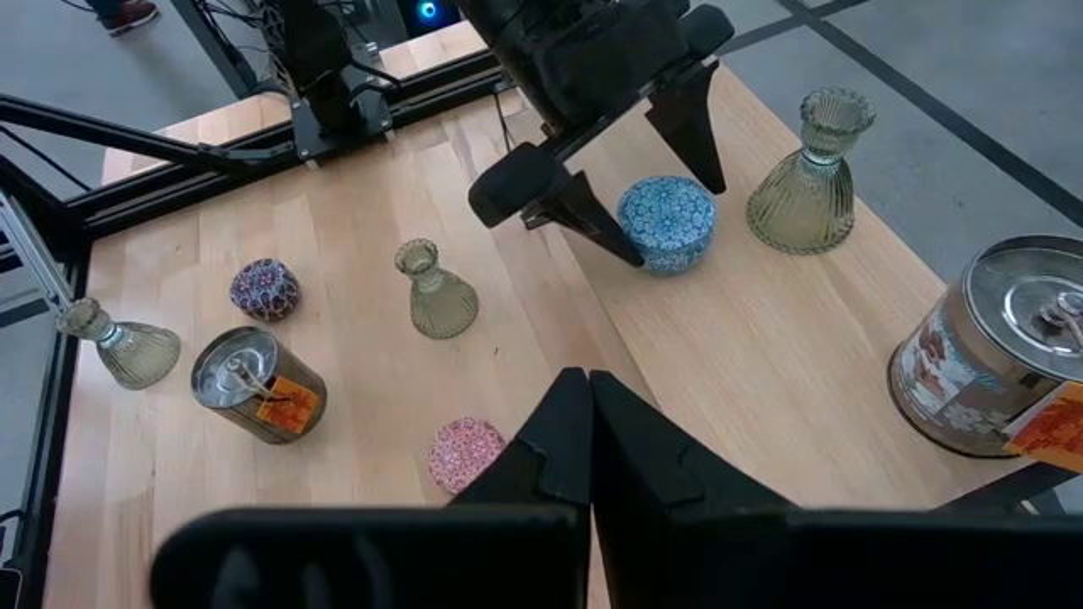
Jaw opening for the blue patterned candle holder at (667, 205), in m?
About 0.059 m.
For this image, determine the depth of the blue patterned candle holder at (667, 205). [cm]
About 34.9 cm.
